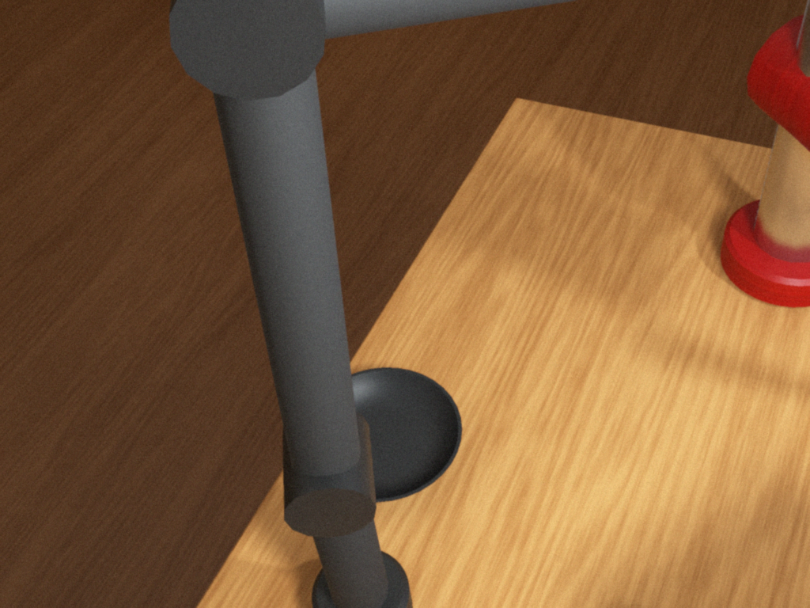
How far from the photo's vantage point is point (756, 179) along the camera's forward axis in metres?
0.98

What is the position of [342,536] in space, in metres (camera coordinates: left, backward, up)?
(0.037, -0.590, -0.139)

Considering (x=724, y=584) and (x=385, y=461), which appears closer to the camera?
(x=724, y=584)

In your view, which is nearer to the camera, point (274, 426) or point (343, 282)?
point (274, 426)

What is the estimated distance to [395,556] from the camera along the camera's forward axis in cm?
73.5

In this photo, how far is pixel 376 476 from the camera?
779mm

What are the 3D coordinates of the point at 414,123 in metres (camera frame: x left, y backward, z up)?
(-0.023, -2.448, 0.448)

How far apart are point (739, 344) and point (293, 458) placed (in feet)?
1.51

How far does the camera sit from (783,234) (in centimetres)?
83.4

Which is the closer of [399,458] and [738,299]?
[399,458]

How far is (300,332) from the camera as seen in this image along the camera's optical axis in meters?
0.45

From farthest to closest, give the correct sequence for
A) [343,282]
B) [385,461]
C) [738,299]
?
[343,282] → [738,299] → [385,461]

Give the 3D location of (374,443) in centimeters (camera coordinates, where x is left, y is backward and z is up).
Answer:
(2.5, -80.0, -11.3)

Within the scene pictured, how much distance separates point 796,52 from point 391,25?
1.595 ft

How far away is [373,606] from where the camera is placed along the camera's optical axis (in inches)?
26.16

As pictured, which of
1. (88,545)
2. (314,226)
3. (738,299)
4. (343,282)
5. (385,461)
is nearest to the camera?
(314,226)

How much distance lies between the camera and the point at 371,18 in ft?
1.17

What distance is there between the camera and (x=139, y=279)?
2.16 m

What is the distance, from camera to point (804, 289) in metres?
0.84

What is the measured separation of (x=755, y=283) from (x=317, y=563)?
442 millimetres

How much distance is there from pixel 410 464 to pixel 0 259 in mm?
1746

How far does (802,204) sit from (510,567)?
1.235 ft

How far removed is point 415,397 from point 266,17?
52.6 cm
